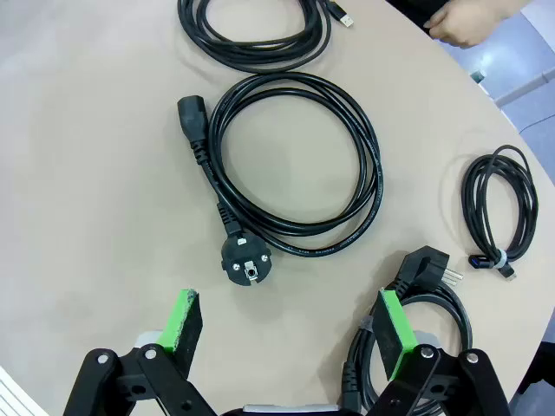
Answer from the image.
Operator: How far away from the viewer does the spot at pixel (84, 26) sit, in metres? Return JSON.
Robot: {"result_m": 0.248}
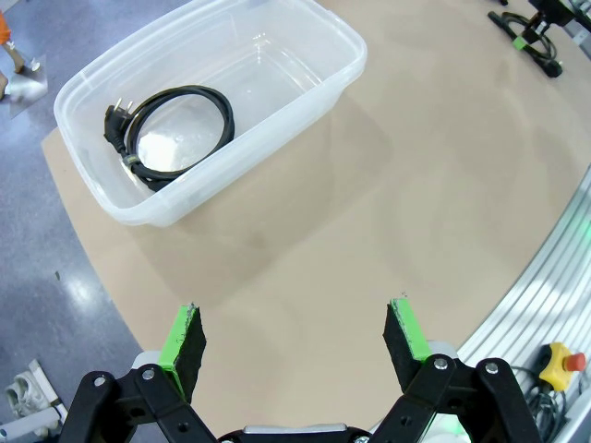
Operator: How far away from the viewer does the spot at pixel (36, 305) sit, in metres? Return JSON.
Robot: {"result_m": 1.157}
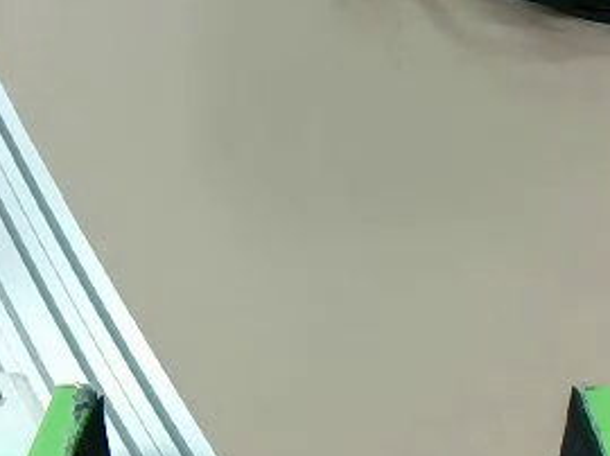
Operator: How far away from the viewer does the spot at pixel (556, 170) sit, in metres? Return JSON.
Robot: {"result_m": 0.308}
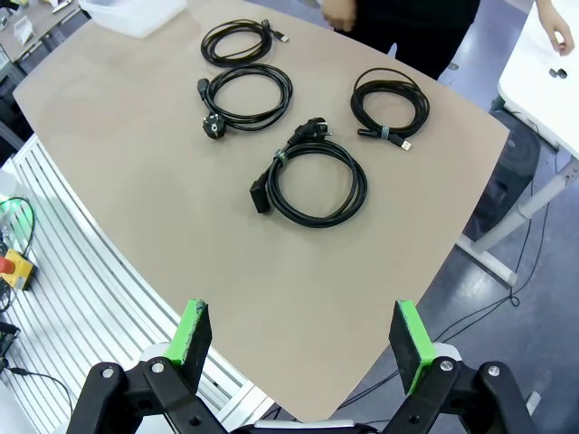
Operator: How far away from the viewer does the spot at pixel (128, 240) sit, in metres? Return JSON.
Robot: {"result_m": 0.480}
